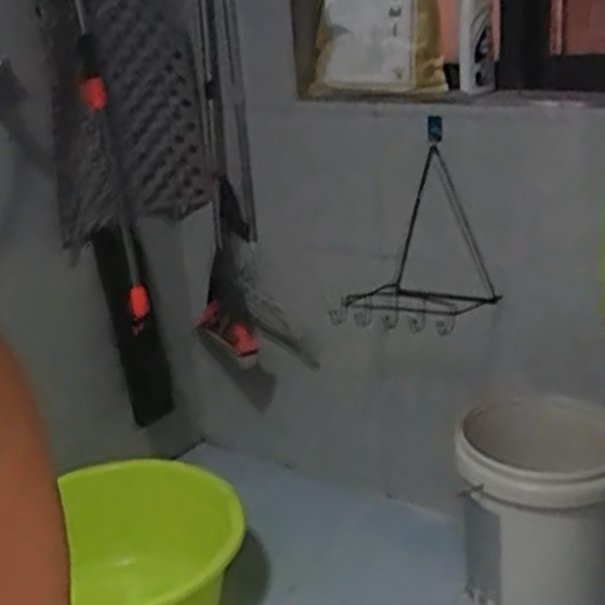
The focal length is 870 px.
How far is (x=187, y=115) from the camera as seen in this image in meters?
2.008

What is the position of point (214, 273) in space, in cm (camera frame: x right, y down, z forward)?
(-21.6, -7.2, 215.8)

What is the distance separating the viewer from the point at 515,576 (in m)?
1.534

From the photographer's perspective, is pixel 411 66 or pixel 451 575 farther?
pixel 451 575

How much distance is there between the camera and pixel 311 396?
204.5 centimetres

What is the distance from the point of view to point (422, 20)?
5.402 feet

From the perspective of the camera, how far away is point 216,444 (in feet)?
7.527

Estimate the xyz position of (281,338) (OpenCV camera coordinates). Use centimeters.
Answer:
(-4.9, 8.5, 206.9)

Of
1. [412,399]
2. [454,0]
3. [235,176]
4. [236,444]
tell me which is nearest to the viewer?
[454,0]

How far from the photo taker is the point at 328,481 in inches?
83.13

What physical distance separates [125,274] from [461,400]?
798mm

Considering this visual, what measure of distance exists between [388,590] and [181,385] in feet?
2.564

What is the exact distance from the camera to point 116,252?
1.959 meters

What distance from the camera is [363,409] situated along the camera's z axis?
1932 millimetres

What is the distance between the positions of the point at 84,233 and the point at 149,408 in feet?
1.415

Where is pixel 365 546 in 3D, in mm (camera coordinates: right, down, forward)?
(144, 557, 1991)

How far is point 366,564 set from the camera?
6.457 feet

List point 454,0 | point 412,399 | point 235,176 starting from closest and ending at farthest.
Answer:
point 454,0 < point 412,399 < point 235,176

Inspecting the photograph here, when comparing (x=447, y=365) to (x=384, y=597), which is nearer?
(x=447, y=365)

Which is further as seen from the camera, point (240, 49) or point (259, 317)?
point (259, 317)

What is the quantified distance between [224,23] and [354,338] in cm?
72.7

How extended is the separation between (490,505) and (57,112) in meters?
1.131

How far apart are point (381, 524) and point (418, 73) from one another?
3.305 feet
